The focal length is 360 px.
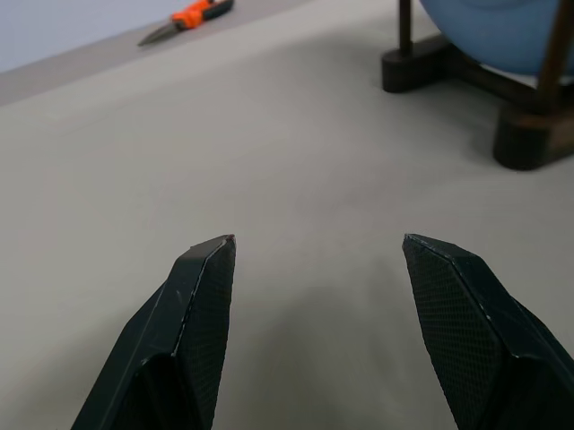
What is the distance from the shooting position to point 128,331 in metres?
0.06

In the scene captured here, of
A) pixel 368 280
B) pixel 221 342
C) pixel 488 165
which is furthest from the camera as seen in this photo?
pixel 488 165

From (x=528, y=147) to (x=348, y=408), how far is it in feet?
0.41

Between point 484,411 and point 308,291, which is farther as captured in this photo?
point 308,291

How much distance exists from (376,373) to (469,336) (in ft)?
0.11

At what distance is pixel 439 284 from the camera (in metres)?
0.08

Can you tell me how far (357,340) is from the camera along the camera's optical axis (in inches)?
3.86

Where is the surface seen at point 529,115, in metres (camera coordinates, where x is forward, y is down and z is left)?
(0.141, -0.041, -0.098)

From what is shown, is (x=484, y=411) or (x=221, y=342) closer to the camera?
(x=484, y=411)

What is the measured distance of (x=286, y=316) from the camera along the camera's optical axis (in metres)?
0.11

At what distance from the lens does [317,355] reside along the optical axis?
0.10 meters

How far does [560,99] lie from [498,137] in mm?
26

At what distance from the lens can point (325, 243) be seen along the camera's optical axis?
0.424 ft

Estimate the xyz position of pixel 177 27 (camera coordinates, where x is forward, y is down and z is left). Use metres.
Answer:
(0.455, -0.246, 0.144)

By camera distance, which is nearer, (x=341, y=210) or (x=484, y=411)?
(x=484, y=411)

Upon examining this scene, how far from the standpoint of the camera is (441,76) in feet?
0.71

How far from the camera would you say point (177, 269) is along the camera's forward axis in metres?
0.07

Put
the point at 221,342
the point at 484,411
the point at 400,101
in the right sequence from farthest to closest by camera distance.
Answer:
the point at 400,101 → the point at 221,342 → the point at 484,411

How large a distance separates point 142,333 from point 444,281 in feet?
0.20

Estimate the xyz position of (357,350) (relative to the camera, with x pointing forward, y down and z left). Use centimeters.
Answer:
(9.6, 3.7, -1.9)

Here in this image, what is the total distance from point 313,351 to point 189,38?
0.43 metres

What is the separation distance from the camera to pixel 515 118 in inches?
5.61
